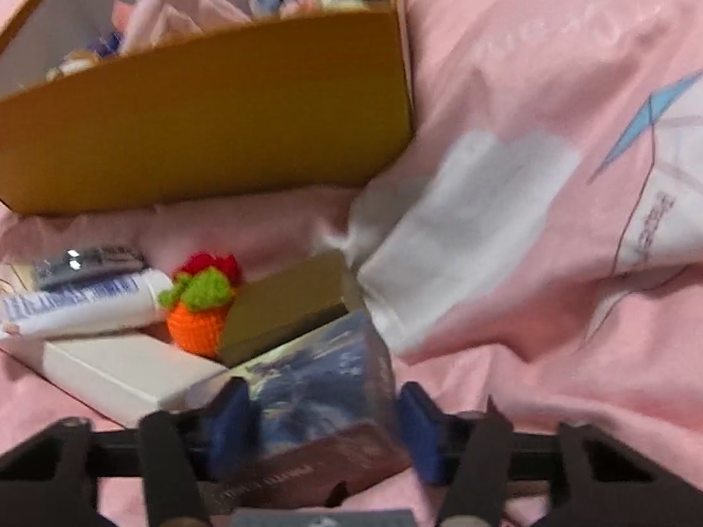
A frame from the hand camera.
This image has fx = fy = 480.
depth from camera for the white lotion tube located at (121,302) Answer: Around 23.9 centimetres
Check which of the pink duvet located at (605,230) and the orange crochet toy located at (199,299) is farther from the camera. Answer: The orange crochet toy
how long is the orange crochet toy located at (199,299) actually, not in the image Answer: Around 5.2 centimetres
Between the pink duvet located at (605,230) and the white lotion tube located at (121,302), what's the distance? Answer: Around 22.6 centimetres
